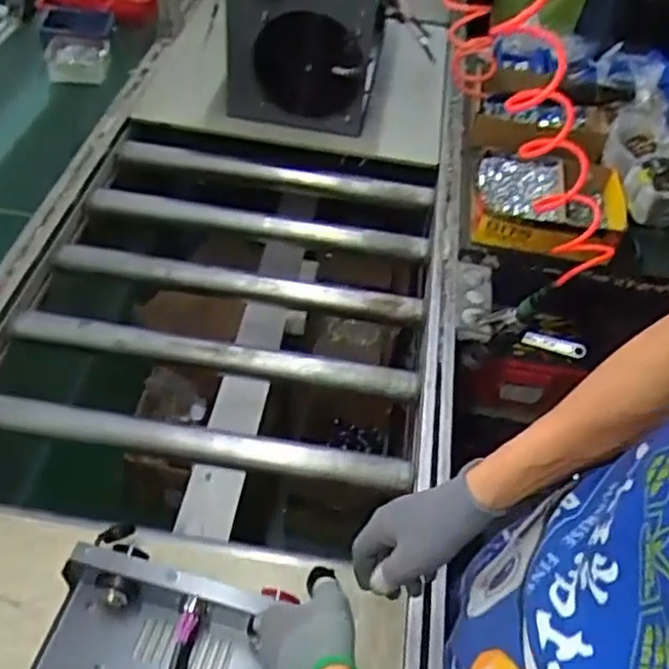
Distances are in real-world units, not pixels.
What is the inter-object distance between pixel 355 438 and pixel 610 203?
0.78 meters

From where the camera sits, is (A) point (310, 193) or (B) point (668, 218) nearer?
(B) point (668, 218)

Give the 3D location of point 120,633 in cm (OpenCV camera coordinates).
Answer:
(-21.8, 30.4, 71.3)

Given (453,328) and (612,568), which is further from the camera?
(453,328)

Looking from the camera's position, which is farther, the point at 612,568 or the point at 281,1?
the point at 281,1

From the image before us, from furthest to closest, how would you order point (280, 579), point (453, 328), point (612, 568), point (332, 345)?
point (332, 345)
point (453, 328)
point (280, 579)
point (612, 568)

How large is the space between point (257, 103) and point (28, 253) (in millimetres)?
497

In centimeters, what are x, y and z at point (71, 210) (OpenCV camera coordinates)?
(-43.9, -20.6, 116.9)

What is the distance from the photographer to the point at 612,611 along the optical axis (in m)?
0.36

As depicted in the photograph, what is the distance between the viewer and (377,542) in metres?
0.63

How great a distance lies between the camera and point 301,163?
1308 mm

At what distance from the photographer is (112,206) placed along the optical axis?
3.873 feet

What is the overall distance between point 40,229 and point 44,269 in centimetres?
6.4

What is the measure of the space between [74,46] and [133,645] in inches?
44.43

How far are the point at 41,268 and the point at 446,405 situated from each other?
656 mm

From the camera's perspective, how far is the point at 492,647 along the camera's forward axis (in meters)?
0.51

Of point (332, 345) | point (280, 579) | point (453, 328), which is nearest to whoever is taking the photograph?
point (280, 579)

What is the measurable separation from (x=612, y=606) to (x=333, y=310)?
0.77 metres

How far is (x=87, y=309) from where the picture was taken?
1.25 metres

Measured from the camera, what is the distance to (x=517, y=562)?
561 millimetres

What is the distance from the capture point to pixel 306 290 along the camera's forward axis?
3.540 feet

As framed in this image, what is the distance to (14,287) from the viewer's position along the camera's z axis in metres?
1.03

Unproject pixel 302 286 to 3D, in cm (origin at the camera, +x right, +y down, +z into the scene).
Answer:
(-5.0, -7.3, 107.4)
